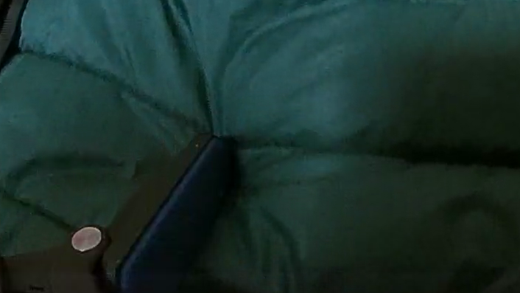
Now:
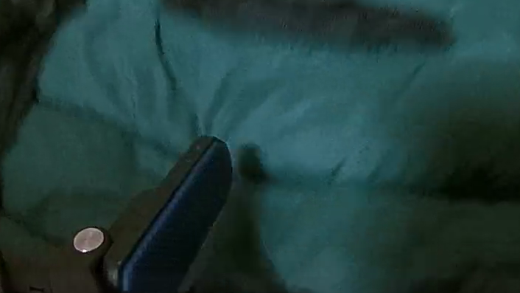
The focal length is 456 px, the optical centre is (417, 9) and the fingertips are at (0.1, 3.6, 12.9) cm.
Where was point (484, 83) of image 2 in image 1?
out of view
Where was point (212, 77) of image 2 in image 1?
[218, 22]
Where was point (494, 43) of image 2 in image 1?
out of view
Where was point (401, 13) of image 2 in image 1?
out of view
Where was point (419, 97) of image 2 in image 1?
[456, 44]
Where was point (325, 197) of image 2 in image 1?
[350, 165]
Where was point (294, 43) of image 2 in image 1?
out of view
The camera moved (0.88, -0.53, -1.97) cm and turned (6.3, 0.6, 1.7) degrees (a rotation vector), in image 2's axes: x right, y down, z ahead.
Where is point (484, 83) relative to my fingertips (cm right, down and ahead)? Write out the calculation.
In image 1: out of view, so can't triangulate
Depth by eye ≈ 13.9 cm
Right of the camera = (x − centre x) × depth ÷ focal length = (484 − 417) × 13.9 ÷ 456 = 2.0 cm
Down from the camera = (y − centre y) × depth ÷ focal length = (83 − 9) × 13.9 ÷ 456 = 2.3 cm
From the fingertips = (right, down, depth) − fingertips = (2.0, 2.3, 13.9) − (0.1, 3.6, 12.9) = (1.9, -1.3, 1.0) cm
Would the fingertips close on that exact spot? maybe
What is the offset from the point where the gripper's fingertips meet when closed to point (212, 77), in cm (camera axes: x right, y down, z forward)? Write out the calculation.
In image 1: (218, 22)
Lens distortion: too large to triangulate
Depth by eye ≈ 14.1 cm
Right of the camera ≈ -6.9 cm
Down from the camera ≈ 2.3 cm
From the fingertips = (right, down, depth) − fingertips = (-6.9, 2.3, 14.1) − (0.1, 3.6, 12.9) = (-7.0, -1.3, 1.2) cm
Would the fingertips close on that exact spot? no
